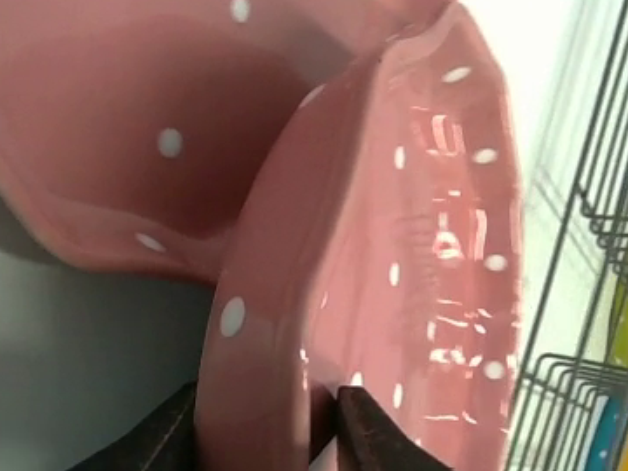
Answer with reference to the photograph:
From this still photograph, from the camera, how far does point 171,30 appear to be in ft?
0.503

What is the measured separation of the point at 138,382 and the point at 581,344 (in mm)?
436

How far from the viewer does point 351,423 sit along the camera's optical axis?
11.5 cm

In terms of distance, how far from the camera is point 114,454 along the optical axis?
9.8cm

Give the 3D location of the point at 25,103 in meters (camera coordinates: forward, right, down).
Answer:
(0.127, -0.053, -0.024)

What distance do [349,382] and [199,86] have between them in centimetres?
8.5

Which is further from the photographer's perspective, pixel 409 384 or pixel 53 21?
pixel 409 384

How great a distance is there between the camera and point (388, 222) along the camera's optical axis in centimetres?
20.5

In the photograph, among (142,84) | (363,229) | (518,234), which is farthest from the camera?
(518,234)

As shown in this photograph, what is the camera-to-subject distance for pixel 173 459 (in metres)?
0.101

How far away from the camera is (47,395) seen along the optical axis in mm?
146

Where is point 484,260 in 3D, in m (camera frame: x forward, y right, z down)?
(0.242, 0.060, 0.009)

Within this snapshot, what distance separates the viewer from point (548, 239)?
42.3 cm

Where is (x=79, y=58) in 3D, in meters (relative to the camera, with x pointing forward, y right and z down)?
(0.135, -0.045, -0.034)

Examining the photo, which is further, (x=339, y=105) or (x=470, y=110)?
(x=470, y=110)

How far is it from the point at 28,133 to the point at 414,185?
12.2cm

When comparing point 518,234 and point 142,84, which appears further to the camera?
point 518,234

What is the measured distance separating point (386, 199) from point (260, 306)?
9.3 cm

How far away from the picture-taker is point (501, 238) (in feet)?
0.788

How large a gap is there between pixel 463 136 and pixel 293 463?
0.141 m

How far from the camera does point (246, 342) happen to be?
0.116m

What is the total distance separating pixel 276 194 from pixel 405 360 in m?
0.110

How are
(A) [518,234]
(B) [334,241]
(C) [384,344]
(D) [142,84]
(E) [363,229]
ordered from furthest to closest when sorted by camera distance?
(A) [518,234] → (C) [384,344] → (E) [363,229] → (D) [142,84] → (B) [334,241]
